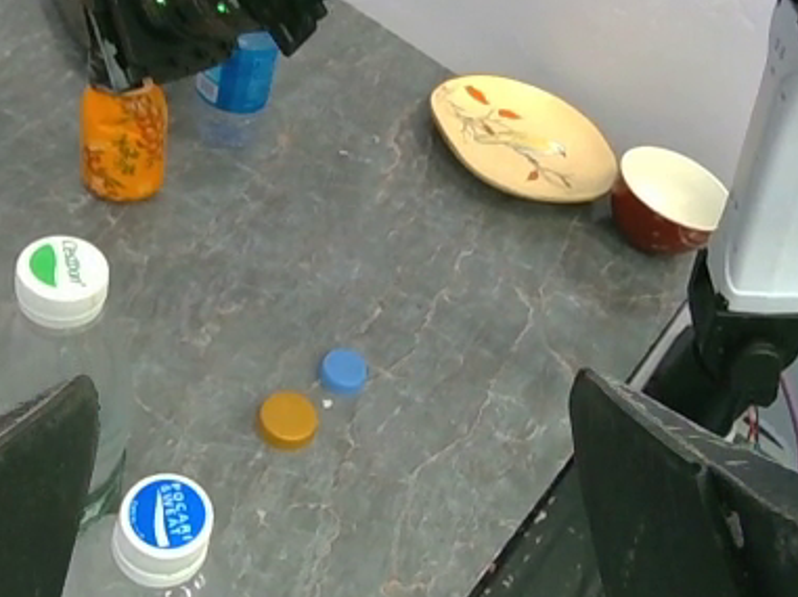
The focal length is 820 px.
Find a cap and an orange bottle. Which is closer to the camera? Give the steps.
Cap: pixel (63, 269), depth ≈ 29.2 cm
Orange bottle: pixel (124, 126), depth ≈ 59.6 cm
Comparison: 29.2 < 59.6
Closer to the camera: cap
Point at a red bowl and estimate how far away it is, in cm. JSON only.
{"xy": [669, 202], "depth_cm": 80.5}
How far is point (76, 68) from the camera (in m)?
0.748
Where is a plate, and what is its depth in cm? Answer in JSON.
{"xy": [528, 143], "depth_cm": 85.2}
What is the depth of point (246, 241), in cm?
65.5
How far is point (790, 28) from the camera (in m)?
0.428
